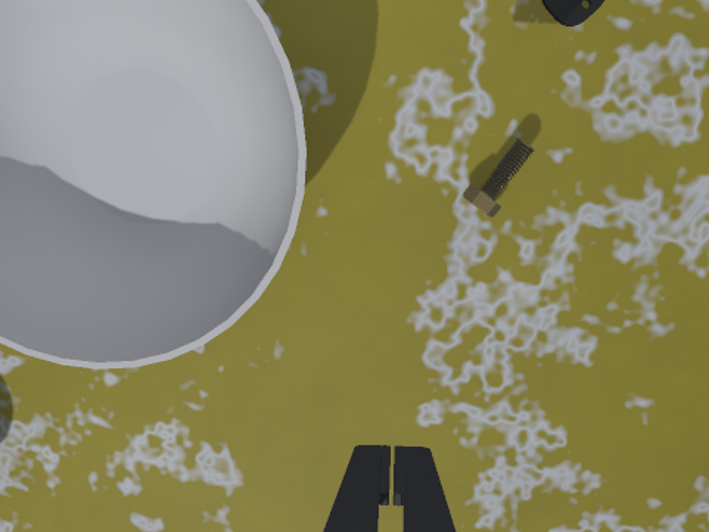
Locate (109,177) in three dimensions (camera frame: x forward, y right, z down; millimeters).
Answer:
(244, -118, -43)

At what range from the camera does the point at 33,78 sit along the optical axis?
231 millimetres

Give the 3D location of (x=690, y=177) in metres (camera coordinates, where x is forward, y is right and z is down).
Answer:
(0.214, 0.156, -0.041)

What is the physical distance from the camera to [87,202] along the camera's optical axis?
24.7 cm

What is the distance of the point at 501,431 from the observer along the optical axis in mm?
254

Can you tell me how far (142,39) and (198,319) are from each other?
0.129 m

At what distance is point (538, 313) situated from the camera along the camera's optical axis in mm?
237

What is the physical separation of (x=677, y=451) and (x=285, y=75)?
26.5 centimetres

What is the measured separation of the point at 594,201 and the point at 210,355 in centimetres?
20.9

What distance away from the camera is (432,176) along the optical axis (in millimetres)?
228

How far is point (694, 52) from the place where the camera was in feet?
0.662

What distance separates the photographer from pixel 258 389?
0.266 metres

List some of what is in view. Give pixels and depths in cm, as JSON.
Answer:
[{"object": "bolt", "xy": [498, 179], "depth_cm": 21.4}, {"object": "bowl", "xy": [96, 131], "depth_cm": 23.9}]

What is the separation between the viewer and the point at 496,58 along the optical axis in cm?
21.3
